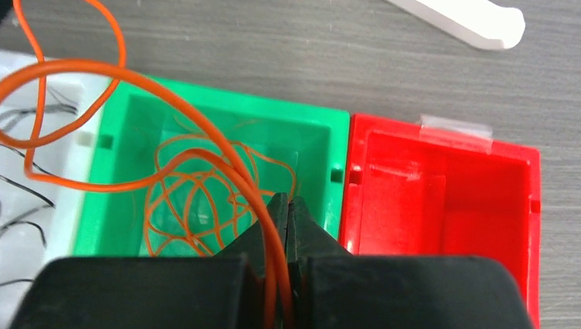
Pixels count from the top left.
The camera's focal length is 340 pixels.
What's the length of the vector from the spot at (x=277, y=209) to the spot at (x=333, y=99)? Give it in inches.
6.2
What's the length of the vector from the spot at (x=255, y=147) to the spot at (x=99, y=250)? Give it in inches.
4.5
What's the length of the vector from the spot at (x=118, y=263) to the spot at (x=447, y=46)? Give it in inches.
12.3
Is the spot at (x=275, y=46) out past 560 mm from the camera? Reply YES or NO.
NO
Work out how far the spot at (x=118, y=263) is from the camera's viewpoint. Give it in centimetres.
3.4
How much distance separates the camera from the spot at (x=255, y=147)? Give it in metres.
0.232
